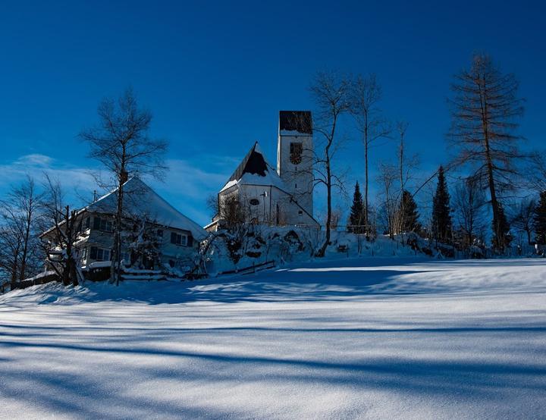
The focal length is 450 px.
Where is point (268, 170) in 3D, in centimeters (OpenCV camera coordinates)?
(-50, -406, 4600)

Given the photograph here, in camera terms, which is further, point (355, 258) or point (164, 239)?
point (164, 239)

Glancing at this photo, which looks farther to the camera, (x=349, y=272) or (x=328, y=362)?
(x=349, y=272)

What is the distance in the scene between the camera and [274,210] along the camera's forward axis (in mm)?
43312

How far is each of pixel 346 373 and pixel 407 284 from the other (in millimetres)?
10562

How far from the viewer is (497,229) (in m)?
22.8

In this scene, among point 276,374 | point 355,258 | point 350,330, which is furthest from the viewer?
point 355,258

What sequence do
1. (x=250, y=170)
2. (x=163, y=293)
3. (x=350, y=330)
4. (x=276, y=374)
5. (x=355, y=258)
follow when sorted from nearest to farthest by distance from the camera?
(x=276, y=374) < (x=350, y=330) < (x=163, y=293) < (x=355, y=258) < (x=250, y=170)

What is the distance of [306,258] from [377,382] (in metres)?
24.8

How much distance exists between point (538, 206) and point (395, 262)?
98.9 feet

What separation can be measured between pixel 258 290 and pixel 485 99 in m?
17.1

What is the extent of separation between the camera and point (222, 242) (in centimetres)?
2916

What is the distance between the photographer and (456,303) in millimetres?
6984

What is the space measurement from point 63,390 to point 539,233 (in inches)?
1935

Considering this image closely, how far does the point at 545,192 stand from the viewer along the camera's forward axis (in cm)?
2712

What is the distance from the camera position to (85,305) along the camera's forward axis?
48.0ft

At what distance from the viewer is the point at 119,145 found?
2159 centimetres

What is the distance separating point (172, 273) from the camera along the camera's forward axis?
2203 centimetres

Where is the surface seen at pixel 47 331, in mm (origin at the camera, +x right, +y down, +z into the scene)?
(-3229, 1742, 6457)

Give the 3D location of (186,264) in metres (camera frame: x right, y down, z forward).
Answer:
(-5.70, 3.64, 29.88)

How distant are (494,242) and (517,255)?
2.85 m

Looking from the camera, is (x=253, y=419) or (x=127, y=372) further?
(x=127, y=372)

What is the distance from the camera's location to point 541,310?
5.36 metres
